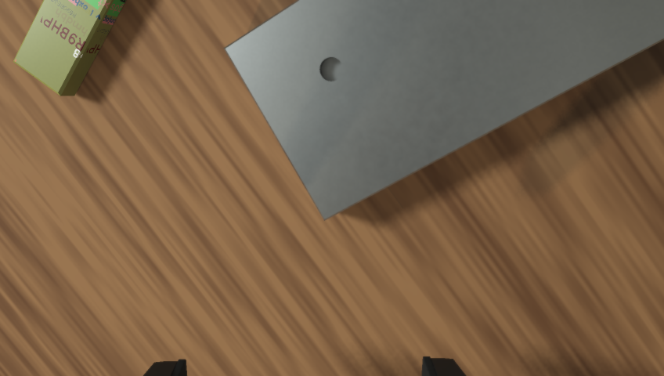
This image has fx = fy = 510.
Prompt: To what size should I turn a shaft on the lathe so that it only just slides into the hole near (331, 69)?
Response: ~7 mm

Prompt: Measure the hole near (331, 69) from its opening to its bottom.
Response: ~3 mm

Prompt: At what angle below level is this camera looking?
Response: ~76 degrees

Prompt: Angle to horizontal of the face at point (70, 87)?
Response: ~89 degrees

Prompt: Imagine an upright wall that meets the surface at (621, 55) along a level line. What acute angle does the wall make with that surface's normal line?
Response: ~1 degree

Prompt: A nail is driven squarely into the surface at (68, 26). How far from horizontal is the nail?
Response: ~90 degrees

